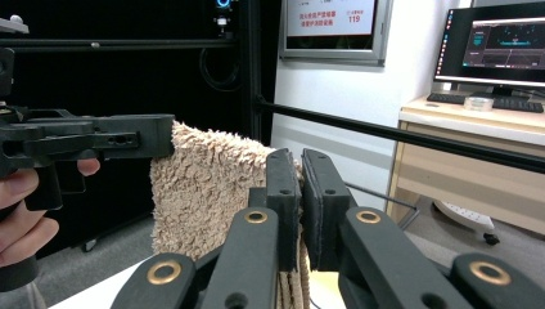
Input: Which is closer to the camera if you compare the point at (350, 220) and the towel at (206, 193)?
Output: the point at (350, 220)
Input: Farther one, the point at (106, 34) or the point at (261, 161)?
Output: the point at (106, 34)
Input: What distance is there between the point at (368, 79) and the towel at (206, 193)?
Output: 52.4 inches
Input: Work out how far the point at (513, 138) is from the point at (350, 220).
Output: 50.6 inches
